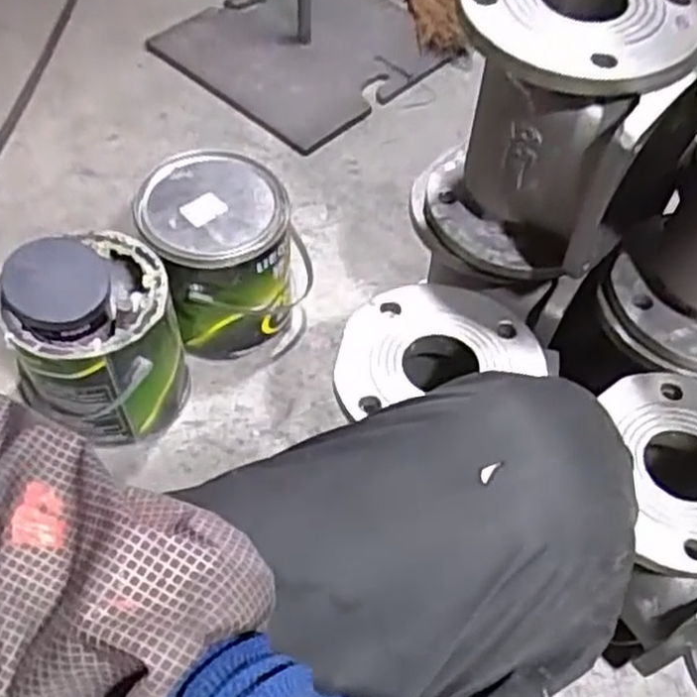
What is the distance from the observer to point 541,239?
2.251 feet

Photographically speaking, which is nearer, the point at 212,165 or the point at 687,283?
the point at 687,283

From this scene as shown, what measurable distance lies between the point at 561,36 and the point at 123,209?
626 mm

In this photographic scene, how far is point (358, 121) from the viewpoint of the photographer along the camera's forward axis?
110.9 centimetres

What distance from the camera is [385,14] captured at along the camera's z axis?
1.210 meters

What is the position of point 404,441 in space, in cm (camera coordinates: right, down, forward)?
(2.2, 3.9, 30.2)

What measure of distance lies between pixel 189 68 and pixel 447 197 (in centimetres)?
60.4

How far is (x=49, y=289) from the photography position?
700 mm

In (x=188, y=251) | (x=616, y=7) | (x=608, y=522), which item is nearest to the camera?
(x=608, y=522)

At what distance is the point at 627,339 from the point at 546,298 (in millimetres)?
83

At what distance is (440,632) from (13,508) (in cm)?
16.4

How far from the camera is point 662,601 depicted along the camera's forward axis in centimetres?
57.1

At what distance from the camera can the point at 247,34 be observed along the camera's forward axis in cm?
118.8

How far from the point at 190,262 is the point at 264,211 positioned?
0.294ft

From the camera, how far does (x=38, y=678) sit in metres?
0.226

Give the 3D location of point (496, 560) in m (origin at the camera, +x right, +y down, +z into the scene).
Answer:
(0.056, 0.081, 0.277)

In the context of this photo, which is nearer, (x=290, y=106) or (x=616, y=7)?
(x=616, y=7)

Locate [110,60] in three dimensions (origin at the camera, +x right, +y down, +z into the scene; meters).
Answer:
(-0.325, -0.380, 1.117)

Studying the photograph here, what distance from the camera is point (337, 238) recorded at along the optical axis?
0.988 meters

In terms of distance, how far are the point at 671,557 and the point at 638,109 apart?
1.042ft

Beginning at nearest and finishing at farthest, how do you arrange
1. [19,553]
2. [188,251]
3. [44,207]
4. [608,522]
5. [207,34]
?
[19,553]
[608,522]
[188,251]
[44,207]
[207,34]

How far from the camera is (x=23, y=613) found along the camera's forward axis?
248 mm

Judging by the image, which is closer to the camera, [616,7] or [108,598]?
[108,598]
